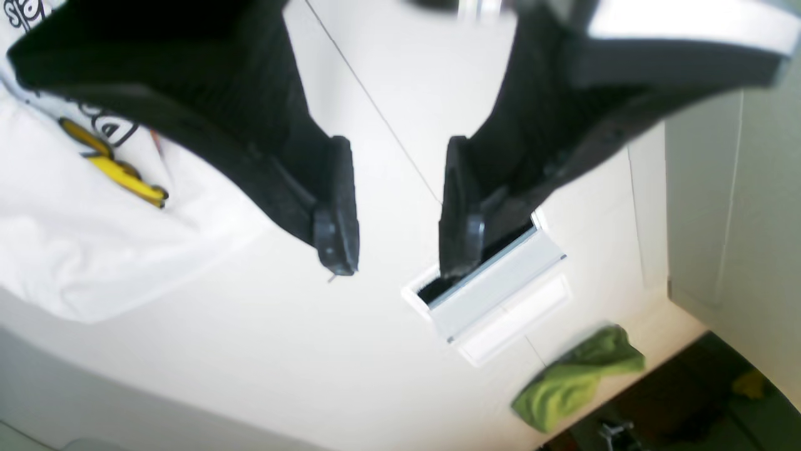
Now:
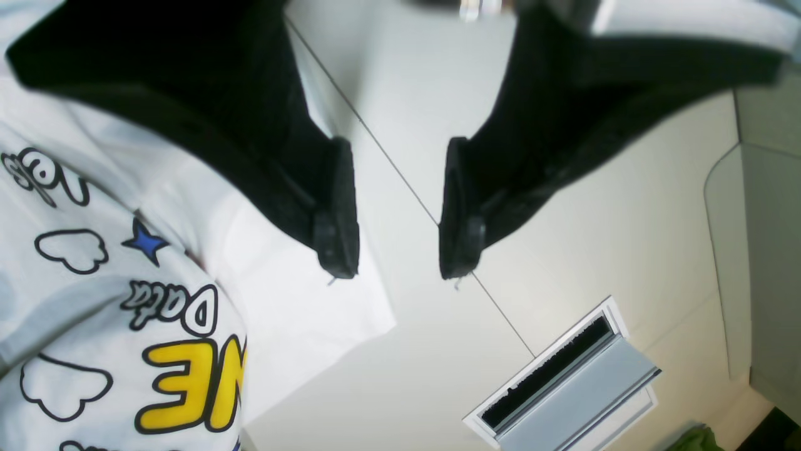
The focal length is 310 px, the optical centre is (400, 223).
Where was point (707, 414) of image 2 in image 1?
[621, 316]
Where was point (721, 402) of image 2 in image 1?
[639, 309]
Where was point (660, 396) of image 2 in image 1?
[575, 291]
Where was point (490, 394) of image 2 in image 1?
[422, 271]
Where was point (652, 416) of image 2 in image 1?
[566, 308]
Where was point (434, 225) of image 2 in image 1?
[373, 111]
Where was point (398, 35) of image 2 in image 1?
out of view
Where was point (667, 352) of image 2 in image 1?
[582, 248]
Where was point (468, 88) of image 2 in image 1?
out of view
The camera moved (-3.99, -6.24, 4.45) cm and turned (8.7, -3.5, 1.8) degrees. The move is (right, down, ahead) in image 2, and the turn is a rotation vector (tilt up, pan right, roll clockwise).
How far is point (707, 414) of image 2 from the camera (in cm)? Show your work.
In image 1: (621, 316)
Lens distortion: too large to triangulate
Depth by eye ≈ 59.6 cm
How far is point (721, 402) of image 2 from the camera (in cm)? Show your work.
In image 1: (639, 309)
Lens distortion: too large to triangulate
Depth by eye ≈ 60.1 cm
